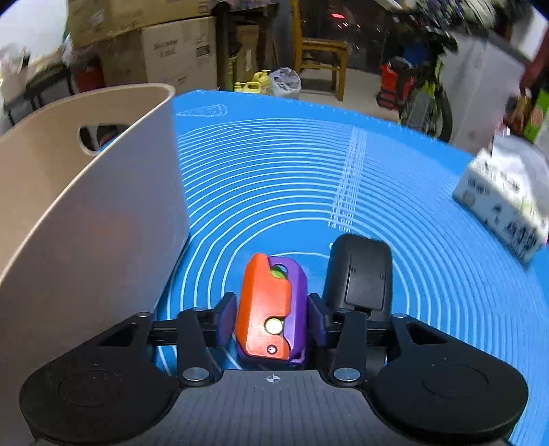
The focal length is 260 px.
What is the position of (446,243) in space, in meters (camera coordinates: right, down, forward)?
(0.172, 0.002, 0.211)

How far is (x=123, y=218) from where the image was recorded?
0.102 metres

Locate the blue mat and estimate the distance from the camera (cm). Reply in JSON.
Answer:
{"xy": [309, 165], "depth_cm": 27.8}

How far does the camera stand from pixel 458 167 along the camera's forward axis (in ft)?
1.006

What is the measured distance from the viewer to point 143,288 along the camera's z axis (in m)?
0.135

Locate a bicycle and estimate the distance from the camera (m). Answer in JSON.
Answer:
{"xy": [422, 96], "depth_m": 0.446}

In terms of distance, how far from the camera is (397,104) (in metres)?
0.754

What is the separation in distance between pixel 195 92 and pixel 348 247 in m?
0.461

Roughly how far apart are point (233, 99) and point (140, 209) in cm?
38.1

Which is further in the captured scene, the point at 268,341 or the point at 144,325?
the point at 268,341

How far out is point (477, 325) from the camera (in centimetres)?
15.6

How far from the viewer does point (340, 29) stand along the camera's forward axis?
202.8 cm

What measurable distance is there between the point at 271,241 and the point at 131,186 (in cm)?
12.6

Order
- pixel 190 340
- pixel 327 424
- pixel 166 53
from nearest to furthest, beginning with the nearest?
pixel 327 424, pixel 190 340, pixel 166 53

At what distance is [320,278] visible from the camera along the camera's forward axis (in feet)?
0.611

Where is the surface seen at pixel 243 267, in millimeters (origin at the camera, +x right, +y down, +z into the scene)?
(-22, 19, 191)

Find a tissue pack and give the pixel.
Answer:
(501, 206)

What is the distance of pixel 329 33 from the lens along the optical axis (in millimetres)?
2093

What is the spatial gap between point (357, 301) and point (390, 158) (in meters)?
0.230

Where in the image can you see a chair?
(319, 62)

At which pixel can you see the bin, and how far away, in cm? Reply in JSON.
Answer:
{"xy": [103, 223], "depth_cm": 8.8}
